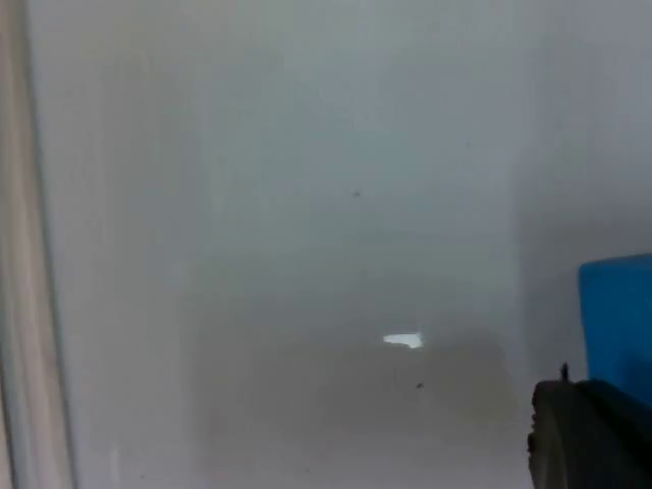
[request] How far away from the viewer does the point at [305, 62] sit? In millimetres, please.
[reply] About 134 mm
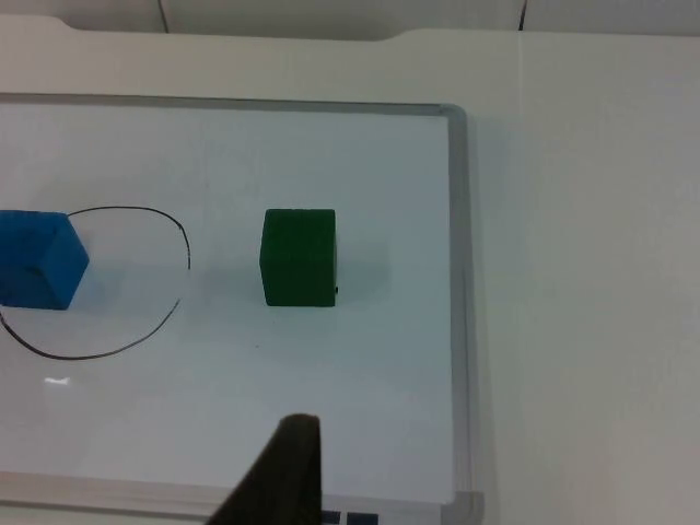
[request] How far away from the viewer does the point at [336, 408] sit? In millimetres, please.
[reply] About 419 mm
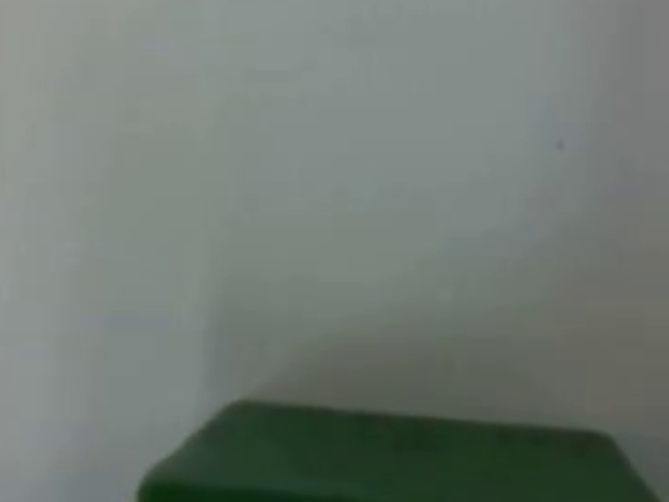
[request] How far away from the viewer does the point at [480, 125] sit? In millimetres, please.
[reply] About 149 mm
